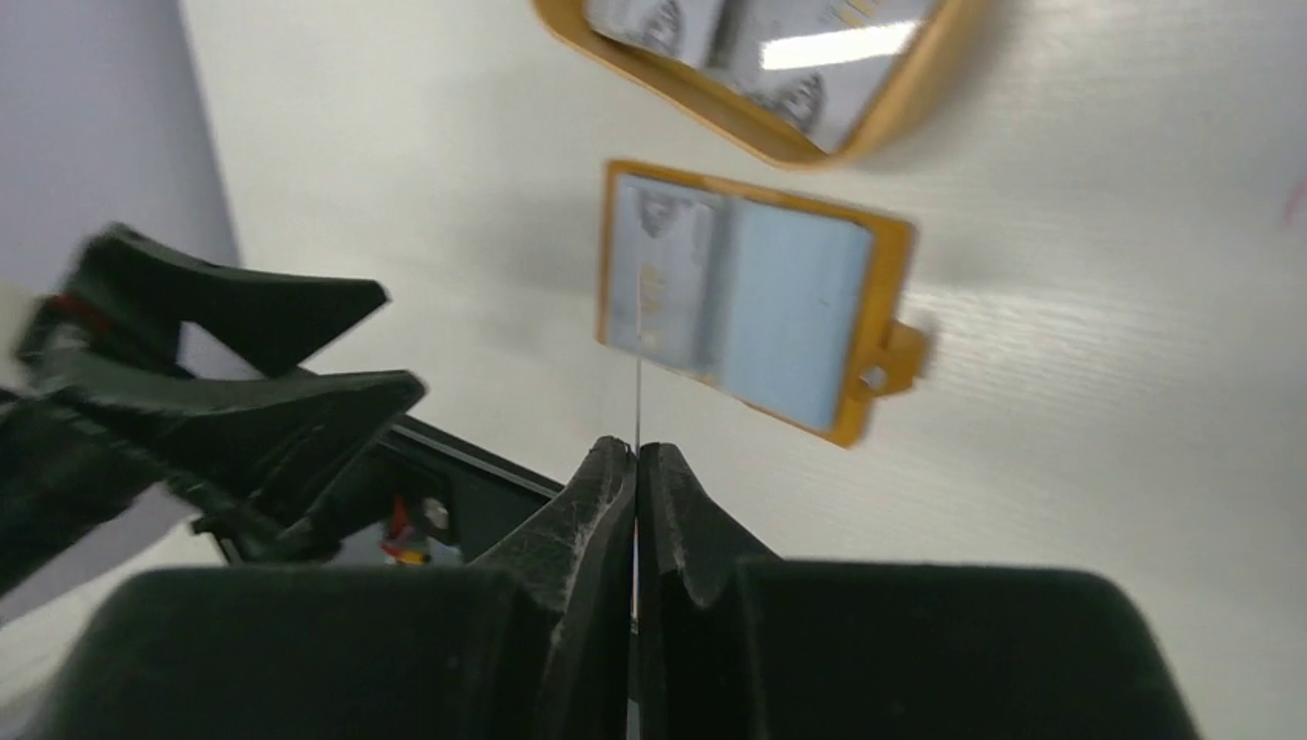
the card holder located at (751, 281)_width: 3.9 in
